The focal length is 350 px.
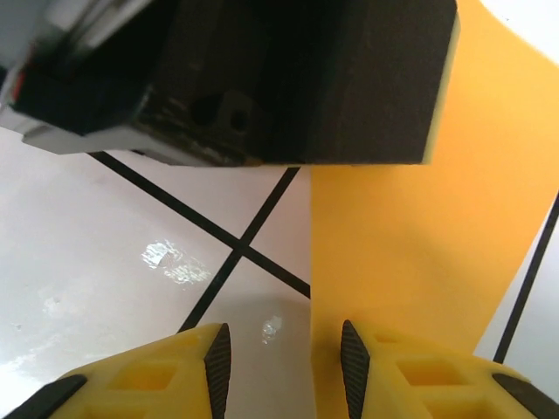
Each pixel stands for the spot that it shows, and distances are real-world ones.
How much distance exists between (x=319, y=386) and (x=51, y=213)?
0.343 ft

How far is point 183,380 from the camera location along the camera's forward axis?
0.06 metres

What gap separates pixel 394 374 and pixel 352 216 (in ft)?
0.23

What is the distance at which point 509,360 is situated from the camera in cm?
12.4

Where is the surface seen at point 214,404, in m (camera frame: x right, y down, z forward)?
(-0.015, 0.045, 0.081)

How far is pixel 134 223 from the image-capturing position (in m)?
0.12

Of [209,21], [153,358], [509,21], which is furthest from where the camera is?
[509,21]

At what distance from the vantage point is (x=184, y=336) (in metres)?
0.08

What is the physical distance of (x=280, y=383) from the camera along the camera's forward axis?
0.11m

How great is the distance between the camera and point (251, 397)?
4.29 inches

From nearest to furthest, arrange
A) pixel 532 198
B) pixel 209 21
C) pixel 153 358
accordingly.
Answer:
pixel 209 21 < pixel 153 358 < pixel 532 198

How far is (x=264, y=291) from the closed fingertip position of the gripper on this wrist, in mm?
26

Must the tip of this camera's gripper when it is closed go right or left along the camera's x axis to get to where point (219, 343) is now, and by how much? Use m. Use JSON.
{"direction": "left", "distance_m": 0.017}

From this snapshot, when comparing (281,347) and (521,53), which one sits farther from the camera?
(521,53)

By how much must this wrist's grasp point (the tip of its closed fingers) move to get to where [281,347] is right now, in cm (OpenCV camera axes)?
(-0.1, 1.0, 2.1)

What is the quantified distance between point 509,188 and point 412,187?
4.3cm

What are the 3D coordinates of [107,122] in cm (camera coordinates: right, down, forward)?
(-2.2, -1.2, 4.3)

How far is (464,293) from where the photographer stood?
126mm

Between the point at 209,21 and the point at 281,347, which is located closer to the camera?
the point at 209,21

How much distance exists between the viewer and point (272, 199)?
0.12 m

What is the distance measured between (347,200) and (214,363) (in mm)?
74

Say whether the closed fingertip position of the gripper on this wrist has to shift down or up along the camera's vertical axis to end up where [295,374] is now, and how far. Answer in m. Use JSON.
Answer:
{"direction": "down", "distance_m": 0.018}

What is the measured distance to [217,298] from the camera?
11.4cm

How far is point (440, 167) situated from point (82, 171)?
0.434ft

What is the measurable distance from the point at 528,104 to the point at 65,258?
0.632 ft

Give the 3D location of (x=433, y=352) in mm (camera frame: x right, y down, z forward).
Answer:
(32, 29, 70)
